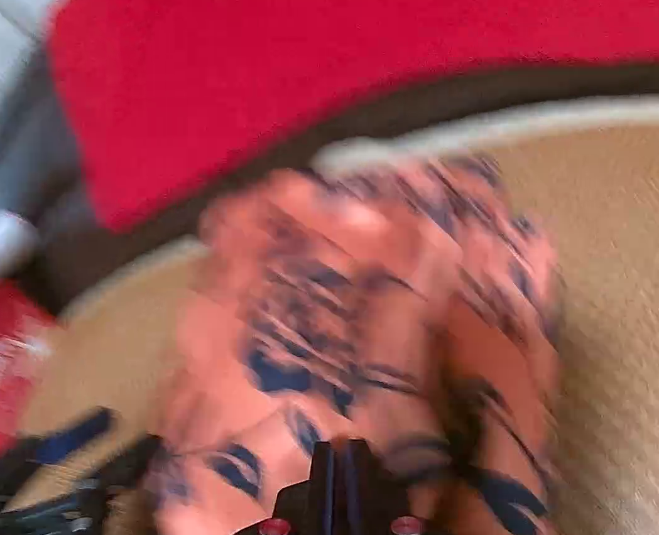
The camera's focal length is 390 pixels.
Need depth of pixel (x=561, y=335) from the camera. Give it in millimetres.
About 183 millimetres
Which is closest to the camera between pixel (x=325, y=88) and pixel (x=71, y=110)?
Pixel (x=325, y=88)
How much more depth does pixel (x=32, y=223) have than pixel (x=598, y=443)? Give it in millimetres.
About 530 millimetres
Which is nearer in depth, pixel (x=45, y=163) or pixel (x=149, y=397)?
Pixel (x=149, y=397)
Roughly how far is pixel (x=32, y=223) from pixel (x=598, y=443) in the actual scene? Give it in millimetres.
About 954 millimetres
